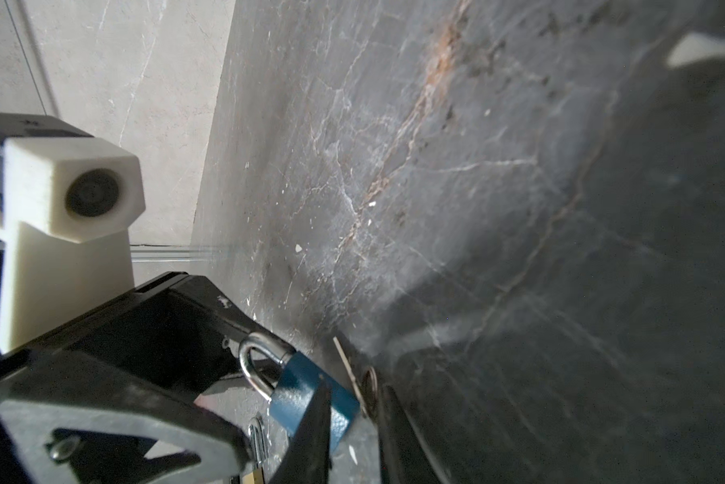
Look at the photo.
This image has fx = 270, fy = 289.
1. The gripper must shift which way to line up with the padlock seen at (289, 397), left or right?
left
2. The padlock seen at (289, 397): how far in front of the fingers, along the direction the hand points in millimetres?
15 mm
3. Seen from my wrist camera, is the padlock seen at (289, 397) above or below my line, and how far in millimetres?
21 mm down
